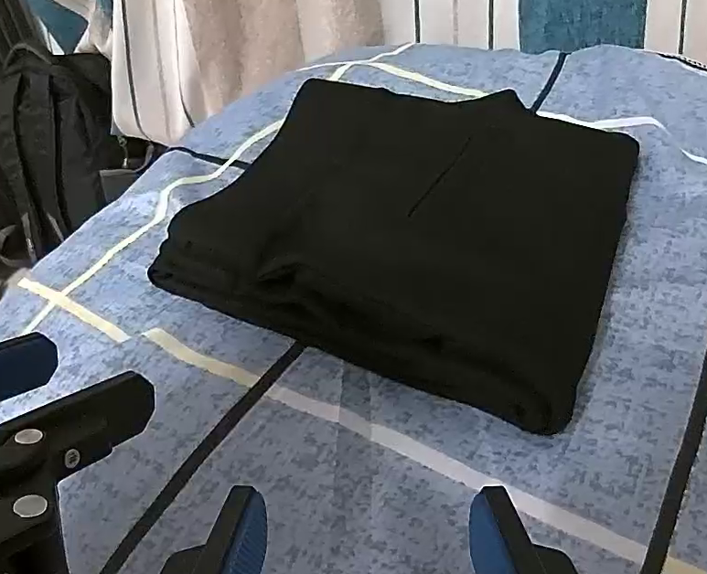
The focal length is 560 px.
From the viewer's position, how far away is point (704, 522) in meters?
0.146

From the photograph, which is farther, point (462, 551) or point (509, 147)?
point (509, 147)

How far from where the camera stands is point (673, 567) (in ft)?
0.453

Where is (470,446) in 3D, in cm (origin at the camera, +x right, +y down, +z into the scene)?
(4.1, 5.5, 18.6)

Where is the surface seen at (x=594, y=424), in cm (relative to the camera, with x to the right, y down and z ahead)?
(8.6, 4.7, 18.3)

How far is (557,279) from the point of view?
205mm

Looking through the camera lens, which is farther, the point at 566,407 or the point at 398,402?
the point at 398,402

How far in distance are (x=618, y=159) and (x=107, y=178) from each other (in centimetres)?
89.7

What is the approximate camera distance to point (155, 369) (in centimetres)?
23.5

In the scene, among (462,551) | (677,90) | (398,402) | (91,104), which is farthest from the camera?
(91,104)

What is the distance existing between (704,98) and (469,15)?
293mm

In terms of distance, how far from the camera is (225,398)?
0.715 feet

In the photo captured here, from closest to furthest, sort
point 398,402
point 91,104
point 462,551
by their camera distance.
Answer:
point 462,551, point 398,402, point 91,104

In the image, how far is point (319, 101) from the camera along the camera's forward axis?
12.85 inches

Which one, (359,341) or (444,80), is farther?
(444,80)

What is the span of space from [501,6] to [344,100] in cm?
32.9

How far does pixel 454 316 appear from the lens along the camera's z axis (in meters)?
0.192

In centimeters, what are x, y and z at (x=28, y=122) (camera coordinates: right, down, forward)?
(-57.9, -31.3, 86.1)

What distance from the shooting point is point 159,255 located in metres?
0.278

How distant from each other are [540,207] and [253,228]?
12.7cm

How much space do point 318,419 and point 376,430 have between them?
0.023 metres

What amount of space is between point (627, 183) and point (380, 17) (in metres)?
0.423

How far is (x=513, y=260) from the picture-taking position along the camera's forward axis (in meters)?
0.212
